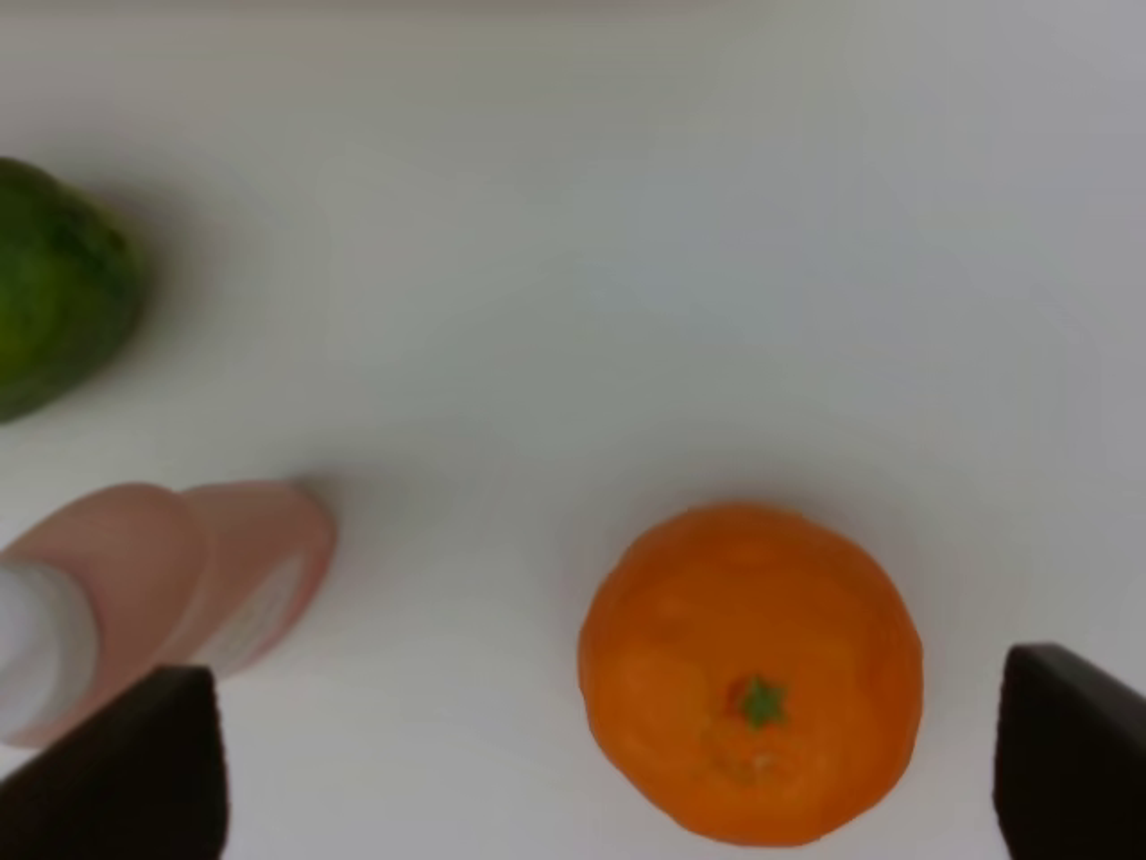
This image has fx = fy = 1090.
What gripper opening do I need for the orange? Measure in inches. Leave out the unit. 2.8
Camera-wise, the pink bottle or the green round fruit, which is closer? pink bottle
